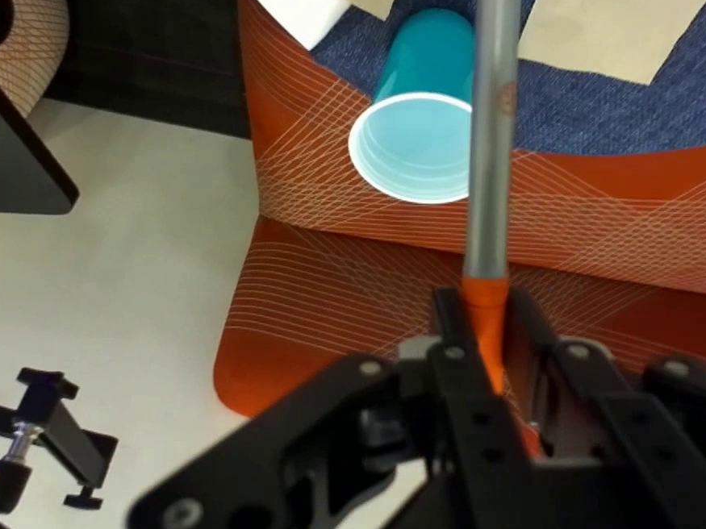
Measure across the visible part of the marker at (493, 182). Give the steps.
True span ≈ 1.0 cm
Edge pixels: (470, 181), (509, 183)
Apparent span = √((509 − 470)² + (183 − 181)²) = 39 px
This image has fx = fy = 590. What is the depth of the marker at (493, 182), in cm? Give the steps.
Depth = focal length × true span ÷ apparent span = 590 × 1.0 ÷ 39 = 15.1 cm
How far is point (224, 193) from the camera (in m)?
1.325
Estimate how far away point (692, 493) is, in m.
0.078
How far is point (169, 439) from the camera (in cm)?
103.3
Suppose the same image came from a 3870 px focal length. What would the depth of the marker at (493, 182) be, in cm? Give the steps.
Depth = focal length × true span ÷ apparent span = 3870 × 1.0 ÷ 39 = 99.2 cm
